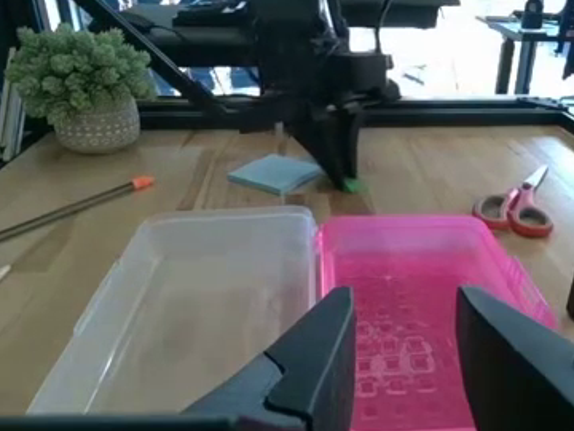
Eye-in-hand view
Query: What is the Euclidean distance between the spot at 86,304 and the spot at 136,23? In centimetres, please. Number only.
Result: 42.9
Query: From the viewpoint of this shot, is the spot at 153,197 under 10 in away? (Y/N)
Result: N
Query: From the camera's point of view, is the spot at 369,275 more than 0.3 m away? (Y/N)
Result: Y
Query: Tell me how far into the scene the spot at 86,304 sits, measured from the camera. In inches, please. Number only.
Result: 15.3
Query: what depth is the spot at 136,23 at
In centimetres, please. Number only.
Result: 68.6
